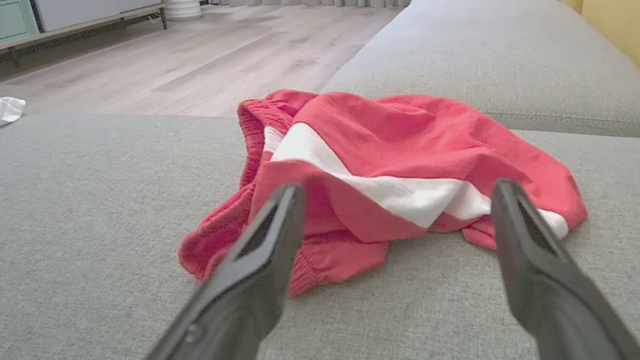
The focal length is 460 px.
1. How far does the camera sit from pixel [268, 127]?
26.6 centimeters
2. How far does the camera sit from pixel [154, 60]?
239.1 centimeters
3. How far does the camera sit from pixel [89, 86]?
208.7 centimeters
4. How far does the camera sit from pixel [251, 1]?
402.8 centimeters
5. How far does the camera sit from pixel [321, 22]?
313.6 centimeters
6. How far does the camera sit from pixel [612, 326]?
6.2 centimeters
